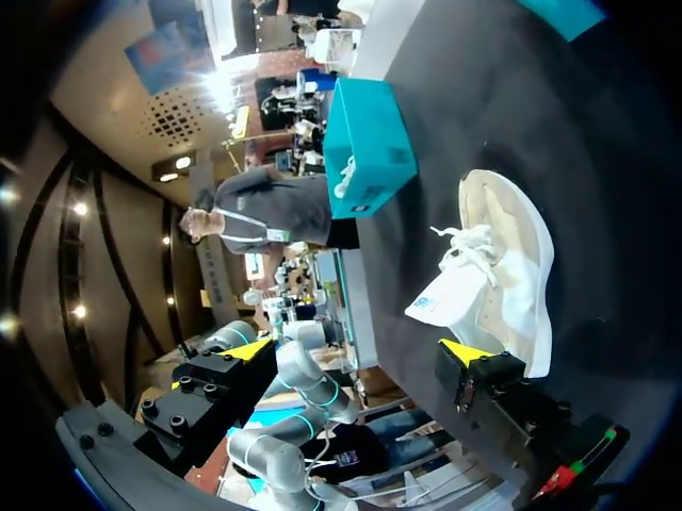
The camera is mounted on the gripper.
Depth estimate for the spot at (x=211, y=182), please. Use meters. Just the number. 5.299
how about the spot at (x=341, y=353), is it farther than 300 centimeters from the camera no
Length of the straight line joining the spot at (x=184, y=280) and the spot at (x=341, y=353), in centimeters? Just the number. 619.9
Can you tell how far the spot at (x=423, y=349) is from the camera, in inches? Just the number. 21.4
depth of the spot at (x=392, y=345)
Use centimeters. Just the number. 77.1
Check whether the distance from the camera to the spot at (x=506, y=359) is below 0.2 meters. yes
